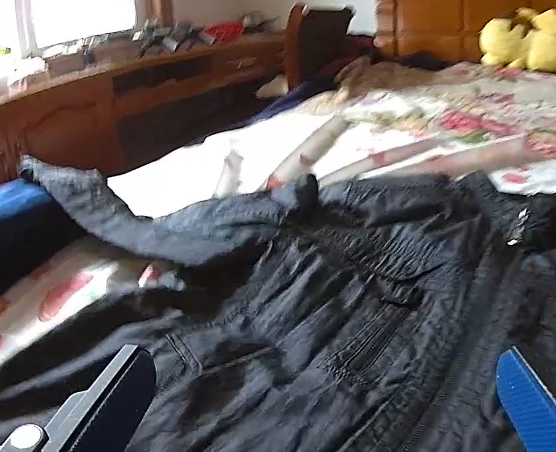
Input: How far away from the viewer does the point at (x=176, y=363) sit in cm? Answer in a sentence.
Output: The point at (x=176, y=363) sits about 25.8 centimeters away.
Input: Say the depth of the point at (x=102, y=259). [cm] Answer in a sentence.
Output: It's 43.3 centimeters away.
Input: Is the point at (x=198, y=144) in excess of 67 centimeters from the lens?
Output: Yes
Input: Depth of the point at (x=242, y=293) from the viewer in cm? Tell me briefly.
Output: Approximately 34.7 centimeters.
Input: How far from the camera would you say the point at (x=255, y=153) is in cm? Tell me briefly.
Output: Depth: 77.4 centimeters.
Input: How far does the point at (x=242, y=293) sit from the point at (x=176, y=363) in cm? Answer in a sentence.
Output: My estimate is 10.3 centimeters.
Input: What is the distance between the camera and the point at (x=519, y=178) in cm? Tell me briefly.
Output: Estimated at 54.1 centimeters.
